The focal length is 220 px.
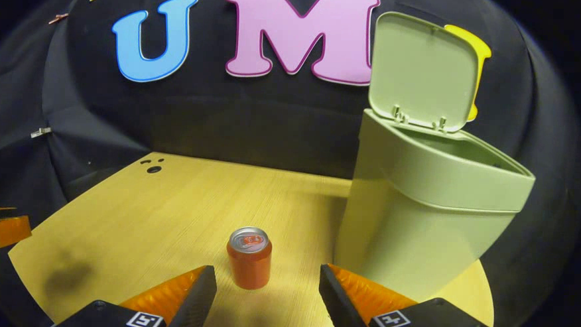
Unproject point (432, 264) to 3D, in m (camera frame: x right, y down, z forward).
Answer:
(0.174, 0.128, 0.182)

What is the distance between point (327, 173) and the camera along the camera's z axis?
0.654 meters

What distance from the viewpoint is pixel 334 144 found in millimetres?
581

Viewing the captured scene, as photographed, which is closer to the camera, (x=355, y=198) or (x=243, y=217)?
(x=355, y=198)

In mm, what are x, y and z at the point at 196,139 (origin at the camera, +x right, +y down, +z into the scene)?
(-306, -94, 652)

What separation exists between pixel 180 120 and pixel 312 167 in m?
0.454

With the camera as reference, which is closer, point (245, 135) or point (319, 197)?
point (319, 197)

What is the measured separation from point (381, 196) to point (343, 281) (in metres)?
0.113

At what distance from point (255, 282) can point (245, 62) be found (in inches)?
20.40

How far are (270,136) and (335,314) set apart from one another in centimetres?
54.8

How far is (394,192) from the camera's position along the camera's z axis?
0.566 feet

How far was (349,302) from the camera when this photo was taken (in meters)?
0.086

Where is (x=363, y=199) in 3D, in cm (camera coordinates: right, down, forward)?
(9.5, 5.0, 25.9)

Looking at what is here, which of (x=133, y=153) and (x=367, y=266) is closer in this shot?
(x=367, y=266)

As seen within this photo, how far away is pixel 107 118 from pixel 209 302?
0.853 metres

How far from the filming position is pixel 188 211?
0.458 m

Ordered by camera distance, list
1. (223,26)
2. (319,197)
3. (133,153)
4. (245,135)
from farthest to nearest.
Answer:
1. (133,153)
2. (245,135)
3. (319,197)
4. (223,26)

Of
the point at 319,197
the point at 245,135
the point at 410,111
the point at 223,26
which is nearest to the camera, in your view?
the point at 410,111

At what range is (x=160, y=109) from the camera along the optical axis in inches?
23.07

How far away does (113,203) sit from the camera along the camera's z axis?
1.408 ft

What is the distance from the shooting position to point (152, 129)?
64.2 cm

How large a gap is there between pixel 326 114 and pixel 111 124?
2.538ft

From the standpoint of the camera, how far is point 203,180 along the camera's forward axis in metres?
0.600
